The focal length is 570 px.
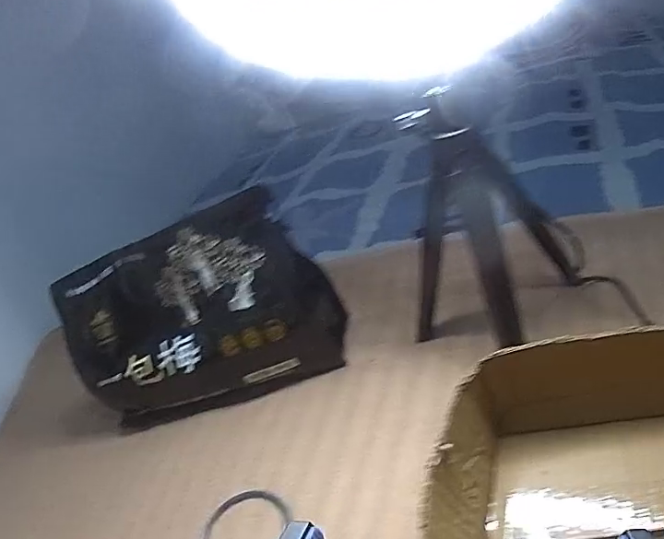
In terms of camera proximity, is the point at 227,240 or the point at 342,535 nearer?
the point at 342,535

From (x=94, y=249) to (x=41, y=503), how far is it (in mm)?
477

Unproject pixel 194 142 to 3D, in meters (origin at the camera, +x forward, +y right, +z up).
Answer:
(1.114, -0.285, 0.262)

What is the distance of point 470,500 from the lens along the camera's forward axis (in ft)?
0.860

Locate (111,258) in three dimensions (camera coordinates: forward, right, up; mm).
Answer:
(450, -185, 16)

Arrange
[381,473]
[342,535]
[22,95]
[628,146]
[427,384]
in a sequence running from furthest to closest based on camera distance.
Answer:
[22,95] → [628,146] → [427,384] → [381,473] → [342,535]

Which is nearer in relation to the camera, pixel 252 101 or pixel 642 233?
pixel 642 233

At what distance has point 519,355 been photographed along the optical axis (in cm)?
28.7

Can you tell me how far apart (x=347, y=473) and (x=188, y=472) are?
0.145 meters

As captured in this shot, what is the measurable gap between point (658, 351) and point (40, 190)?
832 millimetres

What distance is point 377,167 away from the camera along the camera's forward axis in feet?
2.655

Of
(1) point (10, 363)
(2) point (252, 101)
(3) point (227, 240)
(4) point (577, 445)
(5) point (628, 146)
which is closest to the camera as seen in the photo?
(4) point (577, 445)

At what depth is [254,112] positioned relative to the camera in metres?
1.189

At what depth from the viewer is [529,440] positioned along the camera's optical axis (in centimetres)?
30.2

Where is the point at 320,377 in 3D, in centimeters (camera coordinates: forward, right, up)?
(44.7, -1.0, -8.5)

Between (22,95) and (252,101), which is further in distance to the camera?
(252,101)

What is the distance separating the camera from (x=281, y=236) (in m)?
0.417

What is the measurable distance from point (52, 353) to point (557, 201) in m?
0.662

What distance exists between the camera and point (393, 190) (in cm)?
71.8

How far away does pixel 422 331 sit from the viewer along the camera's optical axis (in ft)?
1.423

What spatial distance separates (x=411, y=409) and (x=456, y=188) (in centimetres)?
15.4

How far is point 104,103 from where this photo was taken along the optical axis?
0.912 meters

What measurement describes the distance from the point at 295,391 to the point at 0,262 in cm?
53.4
